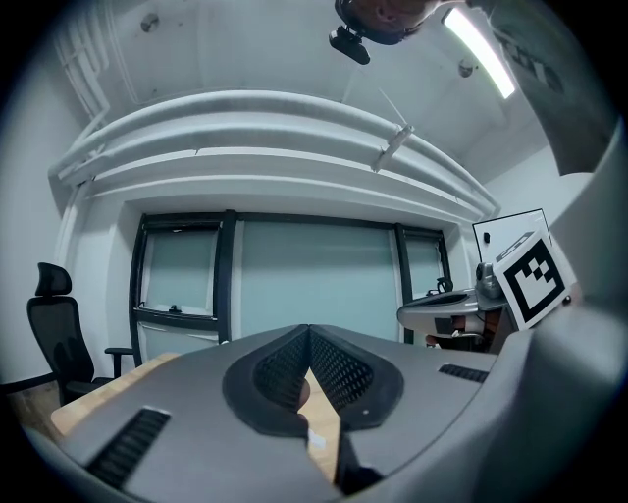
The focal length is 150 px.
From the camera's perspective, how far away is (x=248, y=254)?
3.725 ft

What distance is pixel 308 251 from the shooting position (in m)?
1.252

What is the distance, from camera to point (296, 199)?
1.004m

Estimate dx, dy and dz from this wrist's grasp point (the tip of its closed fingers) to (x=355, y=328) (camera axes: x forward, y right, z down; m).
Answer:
(1.073, 0.385, 0.624)

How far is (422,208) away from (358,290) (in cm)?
106.1

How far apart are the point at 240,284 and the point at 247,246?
12.28 inches

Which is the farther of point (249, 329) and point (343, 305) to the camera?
point (343, 305)

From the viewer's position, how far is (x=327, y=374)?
0.266 ft

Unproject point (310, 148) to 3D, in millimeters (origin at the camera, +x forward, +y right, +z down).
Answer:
(786, -3, -624)

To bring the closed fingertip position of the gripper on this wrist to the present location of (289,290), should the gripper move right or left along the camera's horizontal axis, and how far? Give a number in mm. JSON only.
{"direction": "left", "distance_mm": 175}

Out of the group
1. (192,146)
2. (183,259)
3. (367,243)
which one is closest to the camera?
(192,146)

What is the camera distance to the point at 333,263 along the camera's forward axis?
1274 millimetres

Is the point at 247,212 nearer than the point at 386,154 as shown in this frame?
No

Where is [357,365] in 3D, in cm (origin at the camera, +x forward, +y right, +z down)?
(6.0, 2.3, 5.6)

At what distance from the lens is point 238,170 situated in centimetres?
89.8

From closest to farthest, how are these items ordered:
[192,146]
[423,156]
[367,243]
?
1. [192,146]
2. [423,156]
3. [367,243]

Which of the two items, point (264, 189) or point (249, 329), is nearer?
point (264, 189)

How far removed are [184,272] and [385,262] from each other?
1.827m

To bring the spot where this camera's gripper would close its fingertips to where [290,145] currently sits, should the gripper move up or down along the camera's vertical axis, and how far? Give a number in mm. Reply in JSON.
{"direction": "up", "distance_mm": 678}

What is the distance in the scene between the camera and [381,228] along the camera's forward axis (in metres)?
1.442

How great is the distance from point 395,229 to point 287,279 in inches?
48.29

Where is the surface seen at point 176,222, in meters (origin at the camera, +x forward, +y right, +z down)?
(0.959, -1.118, -0.243)

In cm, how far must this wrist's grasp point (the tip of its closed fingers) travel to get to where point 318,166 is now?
107.2

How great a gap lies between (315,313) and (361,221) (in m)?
0.956

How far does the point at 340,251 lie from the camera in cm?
131.7

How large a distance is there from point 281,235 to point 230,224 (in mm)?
421

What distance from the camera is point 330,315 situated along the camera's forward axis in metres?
1.163
